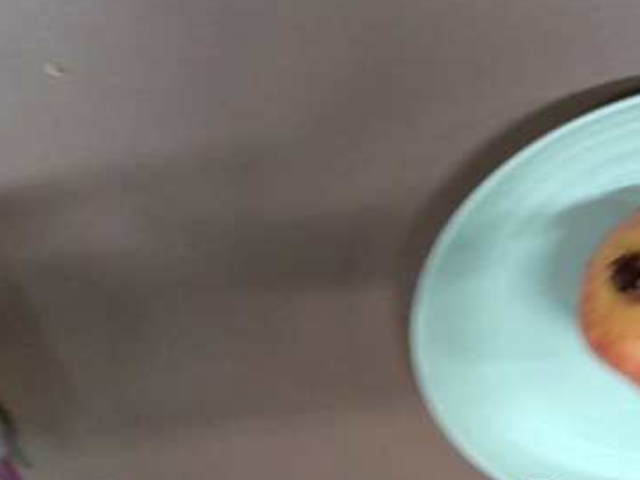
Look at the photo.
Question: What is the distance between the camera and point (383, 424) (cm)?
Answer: 36.9 cm.

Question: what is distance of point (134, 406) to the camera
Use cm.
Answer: 40.4 cm.

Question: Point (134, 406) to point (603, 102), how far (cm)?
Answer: 30.0 cm.

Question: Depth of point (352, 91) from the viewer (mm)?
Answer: 277 mm.

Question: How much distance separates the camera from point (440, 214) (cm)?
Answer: 29.6 cm.

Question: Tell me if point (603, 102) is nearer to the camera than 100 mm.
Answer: No.

